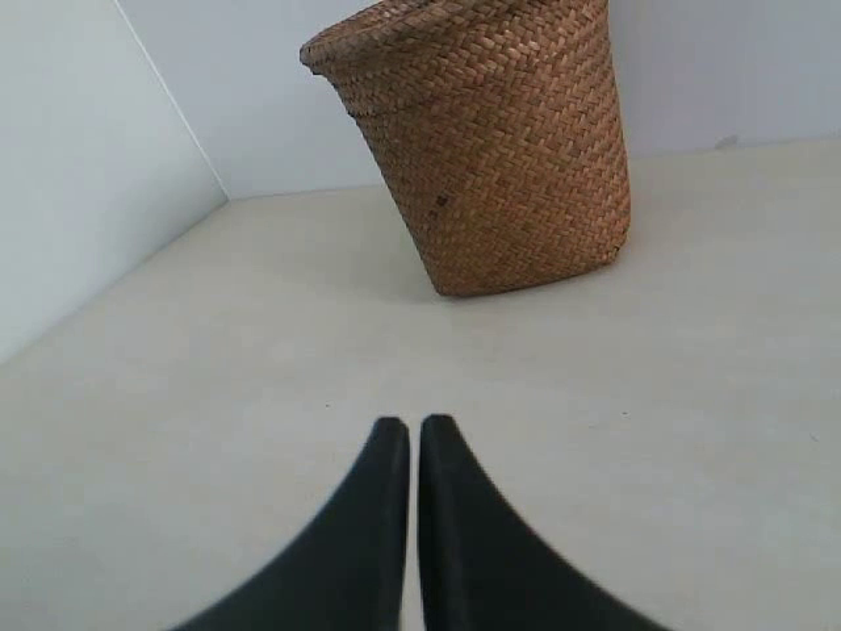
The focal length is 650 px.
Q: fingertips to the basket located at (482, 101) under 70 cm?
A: Yes.
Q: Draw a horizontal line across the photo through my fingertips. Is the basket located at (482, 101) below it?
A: No.
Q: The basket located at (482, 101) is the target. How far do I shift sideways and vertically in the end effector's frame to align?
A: Right: 5.0 cm / up: 3.7 cm.
